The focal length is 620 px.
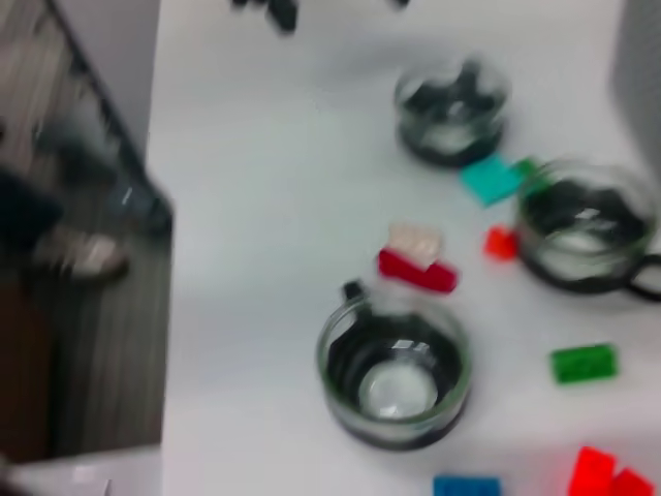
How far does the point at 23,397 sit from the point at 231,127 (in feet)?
3.08

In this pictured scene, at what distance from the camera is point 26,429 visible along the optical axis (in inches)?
45.73

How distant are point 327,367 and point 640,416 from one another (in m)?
0.16

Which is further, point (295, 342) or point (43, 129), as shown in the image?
point (43, 129)

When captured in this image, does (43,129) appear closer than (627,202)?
No

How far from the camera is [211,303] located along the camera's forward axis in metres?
0.40

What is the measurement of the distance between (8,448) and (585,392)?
105.1 cm

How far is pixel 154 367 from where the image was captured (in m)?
1.33

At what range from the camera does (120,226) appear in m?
1.60

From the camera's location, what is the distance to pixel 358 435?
0.33 meters

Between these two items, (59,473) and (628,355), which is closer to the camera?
(628,355)

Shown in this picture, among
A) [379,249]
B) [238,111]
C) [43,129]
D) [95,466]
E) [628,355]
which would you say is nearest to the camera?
[628,355]

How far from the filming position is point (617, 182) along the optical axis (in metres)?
0.38

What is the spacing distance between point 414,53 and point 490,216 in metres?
0.19

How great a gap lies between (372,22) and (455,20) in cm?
7.3

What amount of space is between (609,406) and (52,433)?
1.22 metres

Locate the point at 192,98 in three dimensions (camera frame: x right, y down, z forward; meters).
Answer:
(-0.121, -0.127, 0.528)

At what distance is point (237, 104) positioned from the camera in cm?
51.5

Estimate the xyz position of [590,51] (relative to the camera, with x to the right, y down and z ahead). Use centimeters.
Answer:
(19.8, -15.6, 49.4)

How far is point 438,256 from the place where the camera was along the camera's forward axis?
15.54 inches

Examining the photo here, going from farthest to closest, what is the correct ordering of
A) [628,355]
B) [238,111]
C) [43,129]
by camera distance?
[43,129] > [238,111] > [628,355]

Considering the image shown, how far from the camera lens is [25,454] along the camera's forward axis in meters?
1.13

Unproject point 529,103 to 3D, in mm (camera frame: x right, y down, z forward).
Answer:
(143, -108, 466)
